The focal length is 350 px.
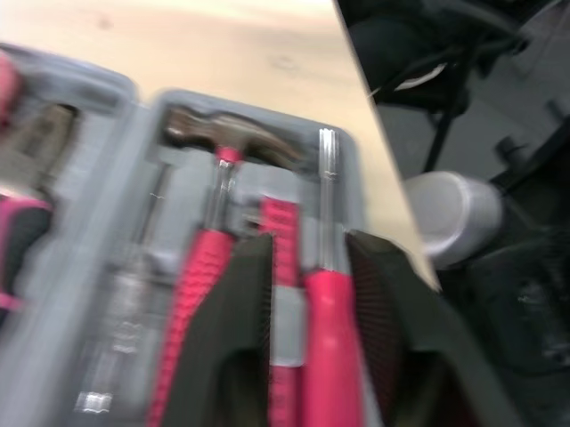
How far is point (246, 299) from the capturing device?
0.065 meters

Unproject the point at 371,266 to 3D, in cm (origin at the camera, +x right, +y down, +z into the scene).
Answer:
(1.9, 1.1, 7.7)

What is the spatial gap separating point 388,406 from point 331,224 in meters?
0.105

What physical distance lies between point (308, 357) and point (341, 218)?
0.222 feet

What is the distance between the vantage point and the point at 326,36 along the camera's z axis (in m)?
0.292

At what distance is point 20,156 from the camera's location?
0.153 metres

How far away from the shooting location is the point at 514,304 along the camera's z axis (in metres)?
0.276

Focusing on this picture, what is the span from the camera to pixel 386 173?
20.9cm

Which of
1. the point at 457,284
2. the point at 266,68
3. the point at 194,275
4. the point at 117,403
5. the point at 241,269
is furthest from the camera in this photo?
the point at 457,284

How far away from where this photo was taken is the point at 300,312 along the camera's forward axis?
13.9cm

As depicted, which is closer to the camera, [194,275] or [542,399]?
[194,275]

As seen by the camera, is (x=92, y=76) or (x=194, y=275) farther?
(x=92, y=76)

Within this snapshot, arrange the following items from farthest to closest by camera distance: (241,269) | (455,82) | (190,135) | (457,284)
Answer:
(455,82) > (457,284) > (190,135) > (241,269)

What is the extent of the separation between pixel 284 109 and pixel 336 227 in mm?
95

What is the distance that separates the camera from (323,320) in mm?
138

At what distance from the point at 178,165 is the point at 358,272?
110mm

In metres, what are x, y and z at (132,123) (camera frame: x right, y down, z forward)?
(-0.079, -0.047, 0.178)

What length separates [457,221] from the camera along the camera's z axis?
32.8 cm

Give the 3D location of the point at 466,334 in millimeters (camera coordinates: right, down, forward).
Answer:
(32, 21, 62)

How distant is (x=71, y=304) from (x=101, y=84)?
12.5 cm

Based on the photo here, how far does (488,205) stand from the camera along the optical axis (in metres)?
0.336

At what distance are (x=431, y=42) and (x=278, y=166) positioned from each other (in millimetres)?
846

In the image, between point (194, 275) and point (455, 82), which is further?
point (455, 82)
